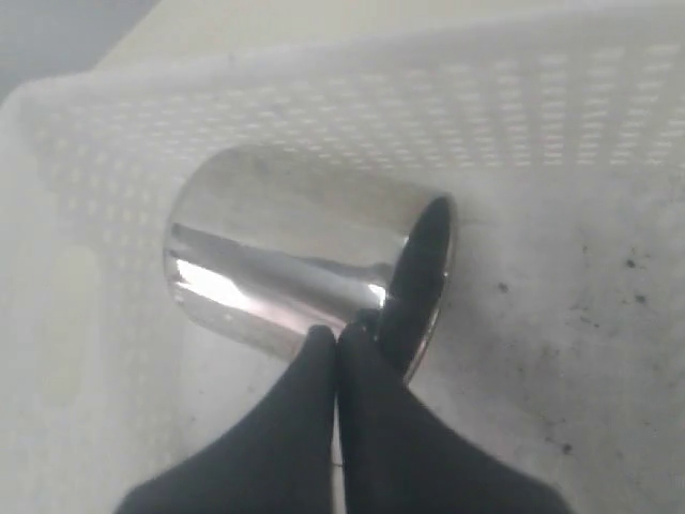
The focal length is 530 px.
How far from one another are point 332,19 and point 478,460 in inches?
8.09

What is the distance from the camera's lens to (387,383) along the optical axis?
8.8 cm

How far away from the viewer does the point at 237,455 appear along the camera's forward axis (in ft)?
0.212

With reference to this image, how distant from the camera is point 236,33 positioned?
9.87 inches

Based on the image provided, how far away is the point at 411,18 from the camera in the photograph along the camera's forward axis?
8.56 inches

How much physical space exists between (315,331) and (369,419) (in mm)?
38

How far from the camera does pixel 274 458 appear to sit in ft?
0.208

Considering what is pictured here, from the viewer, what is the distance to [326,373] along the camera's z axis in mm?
92

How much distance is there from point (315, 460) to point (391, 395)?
0.071ft

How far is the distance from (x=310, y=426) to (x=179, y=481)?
2.1 cm

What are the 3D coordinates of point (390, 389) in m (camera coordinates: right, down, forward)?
(0.008, 0.026, 0.087)

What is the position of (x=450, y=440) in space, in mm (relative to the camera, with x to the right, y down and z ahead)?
(15, 28, 71)

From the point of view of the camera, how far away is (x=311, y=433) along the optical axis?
0.072m

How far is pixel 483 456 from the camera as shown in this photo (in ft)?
0.214

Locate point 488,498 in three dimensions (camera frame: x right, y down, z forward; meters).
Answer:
(0.015, 0.027, 0.054)

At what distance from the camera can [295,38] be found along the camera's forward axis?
9.28 inches
